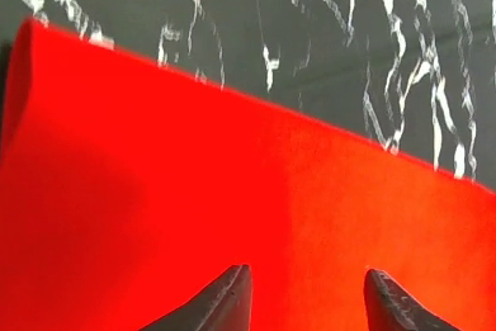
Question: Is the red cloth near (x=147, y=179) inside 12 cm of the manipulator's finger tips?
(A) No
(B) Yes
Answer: B

